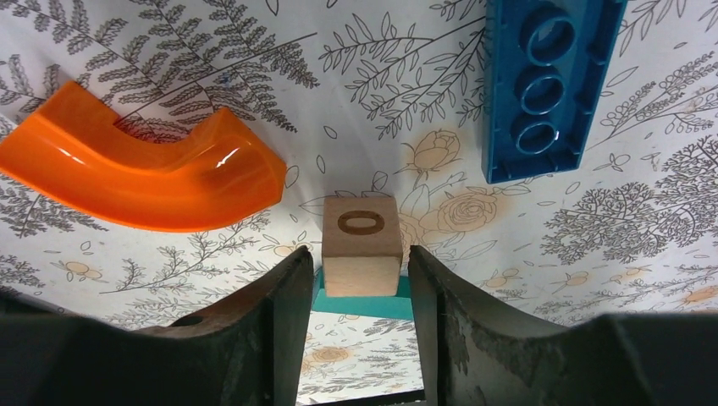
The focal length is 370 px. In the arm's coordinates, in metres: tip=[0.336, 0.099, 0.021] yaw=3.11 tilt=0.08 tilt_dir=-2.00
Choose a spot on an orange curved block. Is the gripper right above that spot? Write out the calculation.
Orange curved block: at (185, 186)
Going straight down, the gripper lands at: (360, 252)
Error right in the image ≈ -0.061 m
Error up in the image ≈ 0.033 m
Image right, in the arm's axes = (cos(yaw), sin(yaw)) = (cos(3.11), sin(3.11)) = (-1.000, 0.032)
Image up, in the arm's axes = (-sin(yaw), cos(yaw)) = (-0.032, -1.000)
Move = error right × image right + error up × image up = -0.061 × (-1.000, 0.032) + 0.033 × (-0.032, -1.000) = (0.060, -0.035) m
New position = tip + move = (0.336, 0.099) + (0.060, -0.035) = (0.396, 0.064) m
Distance to move = √(0.060² + (-0.035)²) = 0.069 m
Lined up (within 0.02 m)? 0.069 ≥ 0.02, so no
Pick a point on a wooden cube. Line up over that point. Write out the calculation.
Wooden cube: at (362, 251)
Going straight down, the gripper lands at: (360, 252)
Error right in the image ≈ 0.001 m
Error up in the image ≈ 0.010 m
Image right, in the arm's axes = (cos(yaw), sin(yaw)) = (cos(3.11), sin(3.11)) = (-1.000, 0.032)
Image up, in the arm's axes = (-sin(yaw), cos(yaw)) = (-0.032, -1.000)
Move = error right × image right + error up × image up = 0.001 × (-1.000, 0.032) + 0.010 × (-0.032, -1.000) = (-0.001, -0.010) m
New position = tip + move = (0.336, 0.099) + (-0.001, -0.010) = (0.335, 0.089) m
Distance to move = √((-0.001)² + (-0.010)²) = 0.010 m
Already lined up (within 0.02 m)? 0.010 < 0.02, so yes
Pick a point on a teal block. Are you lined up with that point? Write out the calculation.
Teal block: at (384, 306)
Going straight down, the gripper lands at: (360, 252)
Error right in the image ≈ 0.013 m
Error up in the image ≈ -0.061 m
Image right, in the arm's axes = (cos(yaw), sin(yaw)) = (cos(3.11), sin(3.11)) = (-1.000, 0.032)
Image up, in the arm's axes = (-sin(yaw), cos(yaw)) = (-0.032, -1.000)
Move = error right × image right + error up × image up = 0.013 × (-1.000, 0.032) + (-0.061) × (-0.032, -1.000) = (-0.011, 0.061) m
New position = tip + move = (0.336, 0.099) + (-0.011, 0.061) = (0.325, 0.160) m
Distance to move = √((-0.011)² + 0.061²) = 0.062 m
Lined up (within 0.02 m)? 0.062 ≥ 0.02, so no
